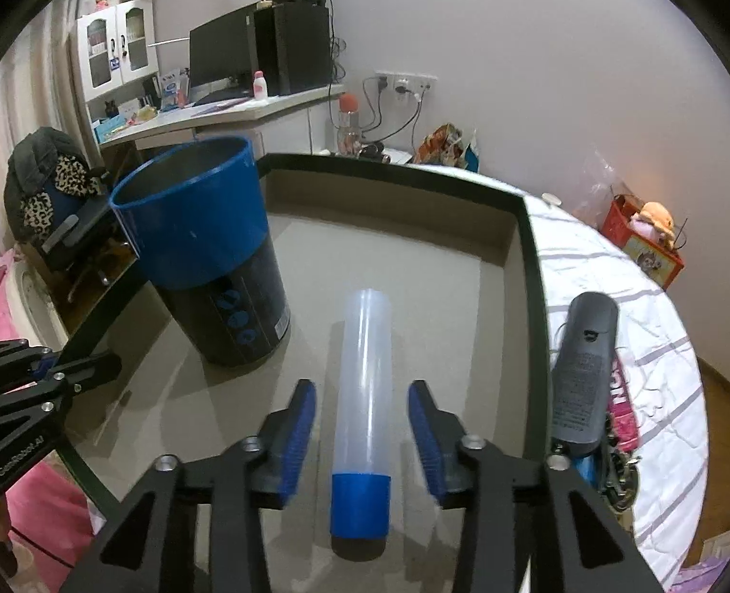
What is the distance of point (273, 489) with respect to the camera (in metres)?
0.06

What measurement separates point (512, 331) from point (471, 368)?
1.30 inches

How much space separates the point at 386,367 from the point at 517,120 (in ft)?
3.58

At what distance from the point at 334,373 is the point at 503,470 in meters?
0.11

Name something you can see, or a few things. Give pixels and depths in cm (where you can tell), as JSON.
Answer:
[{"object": "blue cap", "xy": [360, 507], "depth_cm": 9.2}, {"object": "dark-rimmed tray", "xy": [533, 255], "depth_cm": 15.5}, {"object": "pink packet", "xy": [622, 403]}, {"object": "blue-and-black canister", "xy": [208, 255], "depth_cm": 9.9}]

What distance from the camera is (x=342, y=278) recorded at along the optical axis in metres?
0.21

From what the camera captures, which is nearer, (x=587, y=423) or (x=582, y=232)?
(x=587, y=423)

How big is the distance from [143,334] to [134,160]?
7.078 ft

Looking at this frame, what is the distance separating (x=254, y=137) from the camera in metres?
0.74

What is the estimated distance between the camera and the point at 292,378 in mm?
155

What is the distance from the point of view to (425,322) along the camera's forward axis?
0.601ft

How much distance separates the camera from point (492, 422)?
13.7 centimetres

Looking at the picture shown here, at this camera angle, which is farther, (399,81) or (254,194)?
(399,81)

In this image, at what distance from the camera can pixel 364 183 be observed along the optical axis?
0.784 ft

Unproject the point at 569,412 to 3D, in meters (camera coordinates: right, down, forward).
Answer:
(0.113, 0.061, 0.124)

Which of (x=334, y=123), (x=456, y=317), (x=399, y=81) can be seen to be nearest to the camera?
(x=456, y=317)

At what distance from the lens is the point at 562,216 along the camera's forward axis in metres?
0.30

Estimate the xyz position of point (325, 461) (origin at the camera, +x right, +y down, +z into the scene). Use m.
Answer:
(-0.019, 0.079, 0.125)
